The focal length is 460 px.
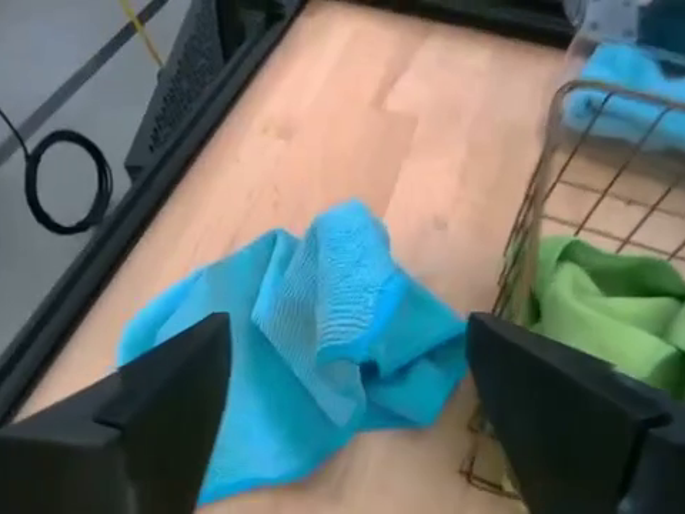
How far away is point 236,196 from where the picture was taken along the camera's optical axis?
35.4 cm

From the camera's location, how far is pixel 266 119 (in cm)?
40.2

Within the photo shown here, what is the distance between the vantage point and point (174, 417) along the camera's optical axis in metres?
0.069

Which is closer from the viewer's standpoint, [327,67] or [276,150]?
[276,150]

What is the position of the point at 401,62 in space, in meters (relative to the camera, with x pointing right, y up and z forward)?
(0.056, 0.189, 0.454)

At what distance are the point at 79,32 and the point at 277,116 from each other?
2.079 meters

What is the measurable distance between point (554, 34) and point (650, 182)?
0.192 meters

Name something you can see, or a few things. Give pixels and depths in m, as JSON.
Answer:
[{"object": "cloth", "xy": [306, 336], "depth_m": 0.241}]

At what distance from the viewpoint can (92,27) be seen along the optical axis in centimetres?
196.7

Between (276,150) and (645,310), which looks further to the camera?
(276,150)

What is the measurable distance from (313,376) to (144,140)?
0.298m

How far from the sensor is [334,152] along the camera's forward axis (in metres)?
0.385

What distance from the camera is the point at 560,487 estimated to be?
0.076m

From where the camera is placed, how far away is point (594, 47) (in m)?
0.467

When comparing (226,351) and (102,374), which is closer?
(226,351)

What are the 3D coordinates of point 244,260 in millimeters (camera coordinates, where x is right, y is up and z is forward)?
(-59, -2, 273)

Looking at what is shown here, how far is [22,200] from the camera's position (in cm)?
144.8

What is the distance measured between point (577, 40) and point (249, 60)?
32.1cm
